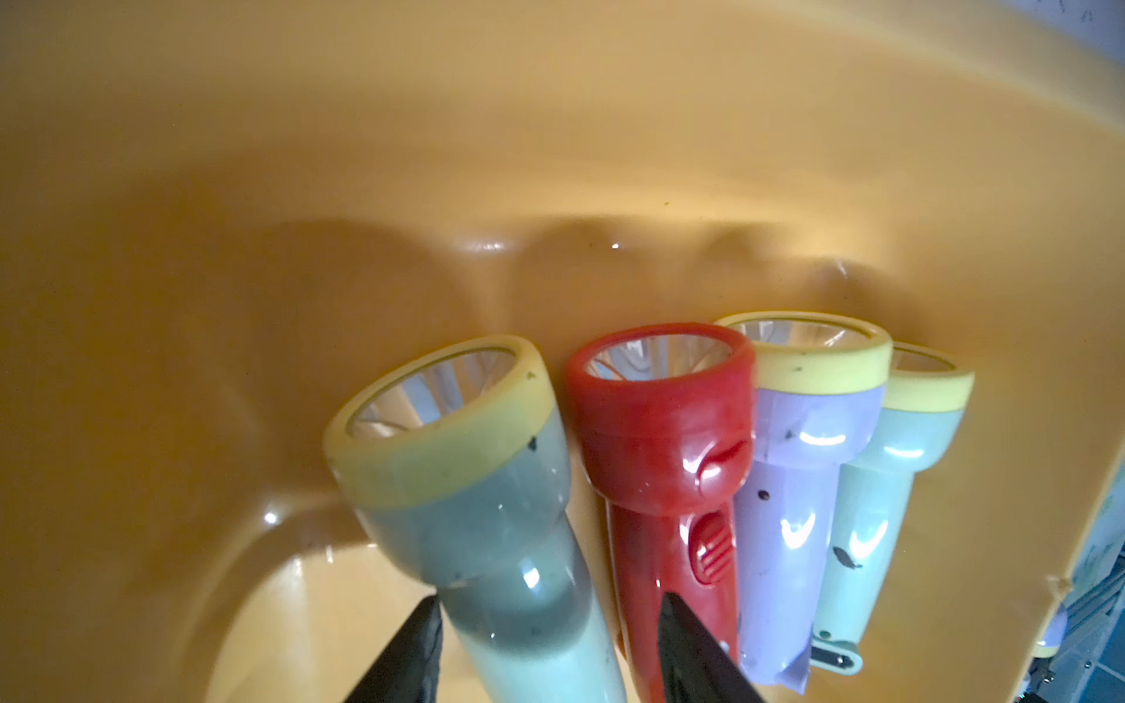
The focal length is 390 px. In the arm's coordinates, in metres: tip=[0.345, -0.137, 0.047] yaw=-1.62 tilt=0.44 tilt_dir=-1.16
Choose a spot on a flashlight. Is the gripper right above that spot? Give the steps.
Flashlight: pixel (662, 382)
Where the gripper would land: (550, 599)
Gap right in the picture ≈ 0.022 m
Gap up in the picture ≈ 0.051 m
Picture right, in the arm's axes = (cos(yaw), sin(yaw)) = (cos(-1.62), sin(-1.62)) = (-0.049, -0.999)
Picture up, in the arm's axes = (-sin(yaw), cos(yaw)) = (0.999, -0.049)
Move = gap right · picture right + gap up · picture up = 0.022 · (-0.049, -0.999) + 0.051 · (0.999, -0.049) = (0.050, -0.024) m
Target = tip + move = (0.345, -0.137) + (0.050, -0.024) = (0.395, -0.161) m
Length of the move = √(0.050² + (-0.024)²) = 0.055 m
Lined up (within 0.02 m)? 0.055 ≥ 0.02, so no
